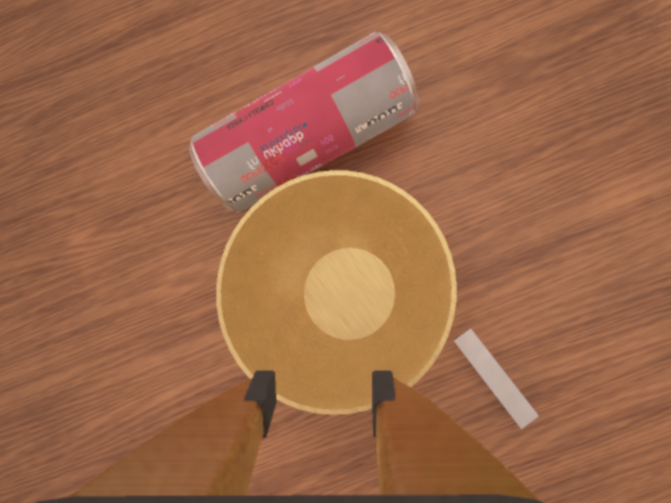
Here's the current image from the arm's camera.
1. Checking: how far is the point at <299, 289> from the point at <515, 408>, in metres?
0.15
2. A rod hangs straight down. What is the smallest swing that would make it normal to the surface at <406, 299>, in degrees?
44
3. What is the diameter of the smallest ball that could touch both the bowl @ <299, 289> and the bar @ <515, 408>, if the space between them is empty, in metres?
0.03
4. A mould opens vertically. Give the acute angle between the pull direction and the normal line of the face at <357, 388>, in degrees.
66
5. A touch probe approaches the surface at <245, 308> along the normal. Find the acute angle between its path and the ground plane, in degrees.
22
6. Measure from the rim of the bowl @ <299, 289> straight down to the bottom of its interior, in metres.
0.06
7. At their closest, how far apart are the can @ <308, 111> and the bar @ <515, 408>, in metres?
0.13
